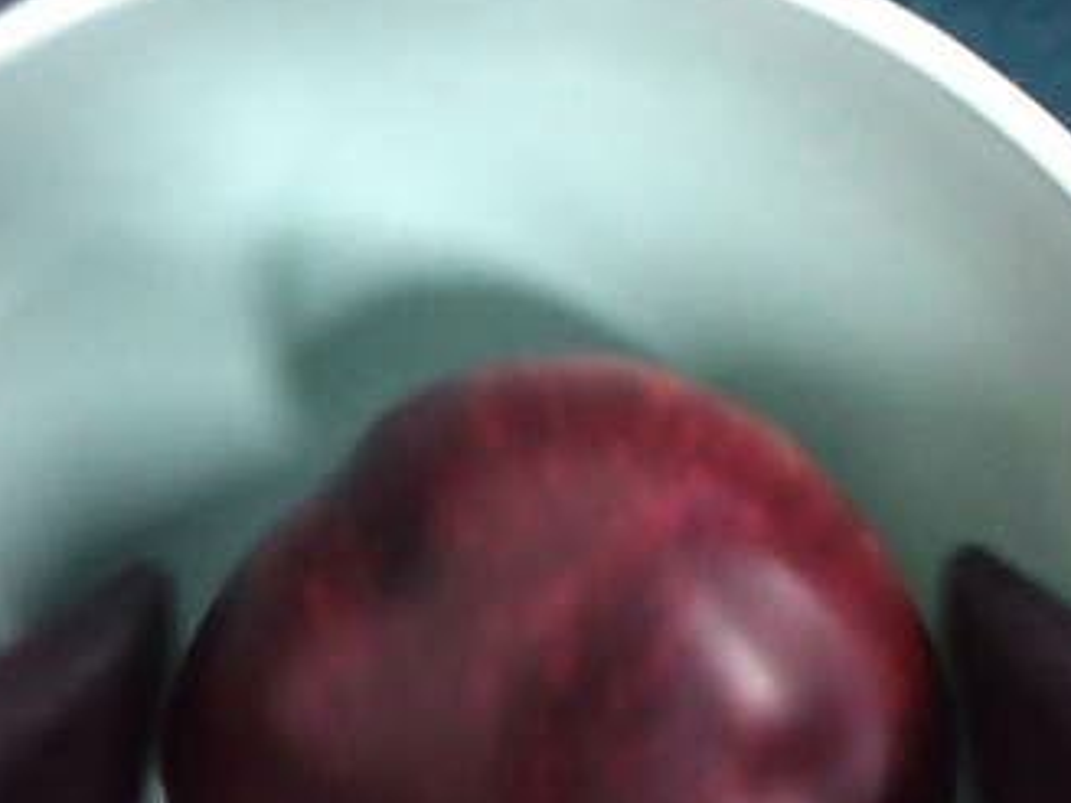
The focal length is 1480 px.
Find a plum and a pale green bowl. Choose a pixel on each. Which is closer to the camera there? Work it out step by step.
Plum: at (556, 713), depth ≈ 9.1 cm
Pale green bowl: at (475, 109), depth ≈ 14.2 cm
Depths: 9.1 < 14.2
Closer: plum
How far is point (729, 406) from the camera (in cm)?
11.2
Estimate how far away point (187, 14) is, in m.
0.122
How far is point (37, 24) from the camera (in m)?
0.116
